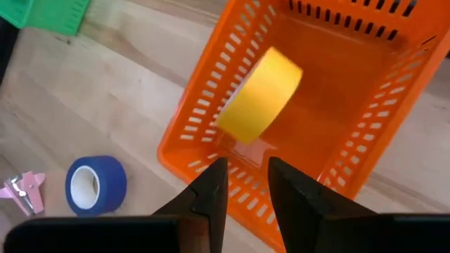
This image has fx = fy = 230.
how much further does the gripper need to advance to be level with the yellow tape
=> The yellow tape: 0.023 metres.
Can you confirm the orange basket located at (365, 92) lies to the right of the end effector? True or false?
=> true
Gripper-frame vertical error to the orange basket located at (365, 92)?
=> The gripper's vertical error to the orange basket located at (365, 92), expressed in its own frame, is 0.023 metres up.
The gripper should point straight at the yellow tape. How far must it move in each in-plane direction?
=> 0.006 metres right and 0.029 metres up to line up with the yellow tape.
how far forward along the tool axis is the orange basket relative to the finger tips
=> The orange basket is 0.058 metres ahead.
